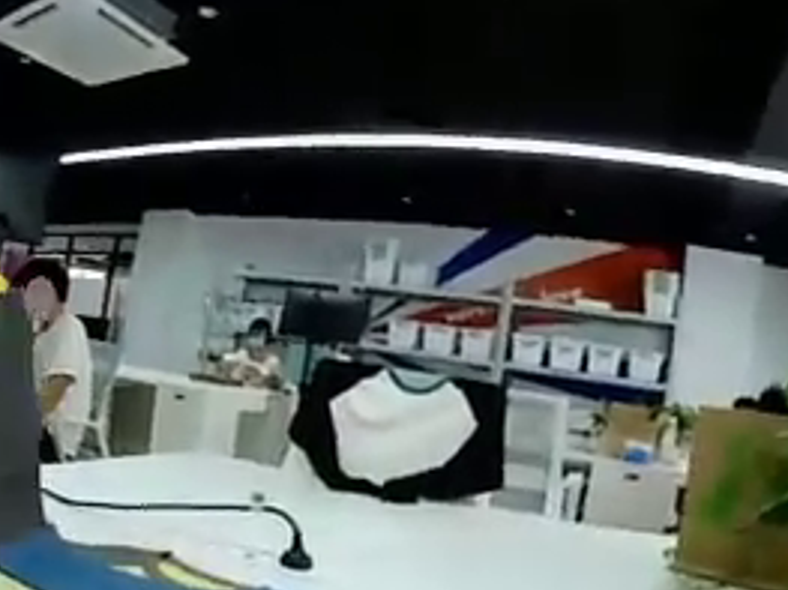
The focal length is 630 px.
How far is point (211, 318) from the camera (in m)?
5.725
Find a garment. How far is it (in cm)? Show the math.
Position in the image: (396, 435)
Edge pixels: (295, 420), (503, 451)
Span in pixels = √((503 − 295)² + (451 − 420)²) = 210 px
Physical span ≈ 46.0 cm
Depth = focal length × physical span ÷ span in pixels = 630 × 46.0 ÷ 210 = 138.0 cm
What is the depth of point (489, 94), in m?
3.622
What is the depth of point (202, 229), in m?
5.903
